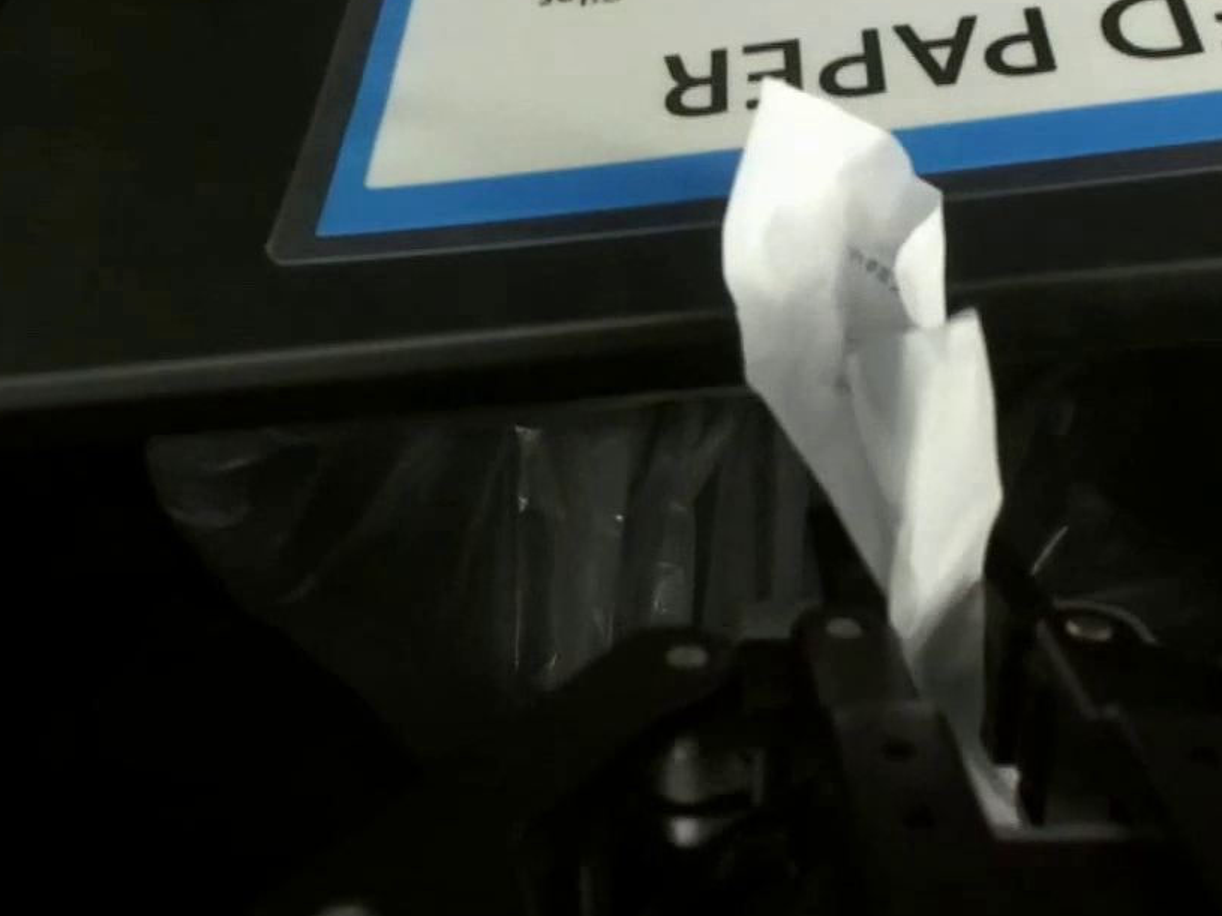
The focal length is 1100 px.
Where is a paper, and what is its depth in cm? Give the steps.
Location: (868, 372)
Opposite edges: (798, 447), (992, 388)
Size in the image = sqrt((992 - 798)^2 + (447 - 388)^2) = 203 px
True size ≈ 2.8 cm
Distance from the camera = focal length * true size / size in the image = 1100 * 2.8 / 203 = 15.2 cm
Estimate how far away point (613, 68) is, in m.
0.215
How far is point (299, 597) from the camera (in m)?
0.295
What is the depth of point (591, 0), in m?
0.228
